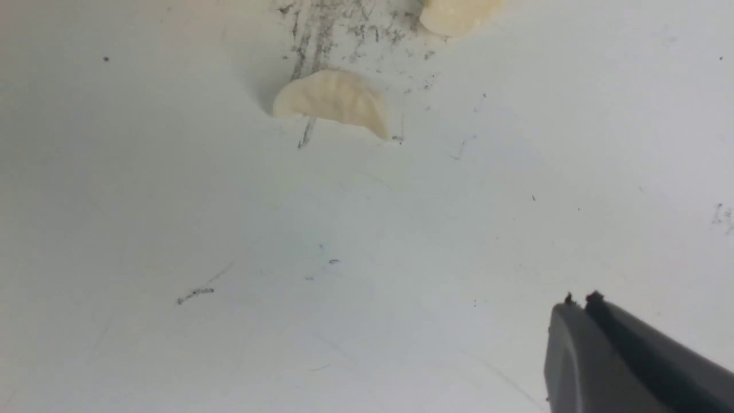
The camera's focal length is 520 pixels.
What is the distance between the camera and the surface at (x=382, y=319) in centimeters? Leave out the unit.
23.1
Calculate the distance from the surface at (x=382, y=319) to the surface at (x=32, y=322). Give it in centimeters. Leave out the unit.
15.4
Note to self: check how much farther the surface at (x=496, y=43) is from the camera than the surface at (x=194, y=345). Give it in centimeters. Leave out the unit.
5.7
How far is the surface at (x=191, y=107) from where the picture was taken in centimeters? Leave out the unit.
26.7
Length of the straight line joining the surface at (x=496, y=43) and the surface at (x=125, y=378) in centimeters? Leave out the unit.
24.4
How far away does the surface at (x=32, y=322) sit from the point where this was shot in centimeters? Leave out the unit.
22.9
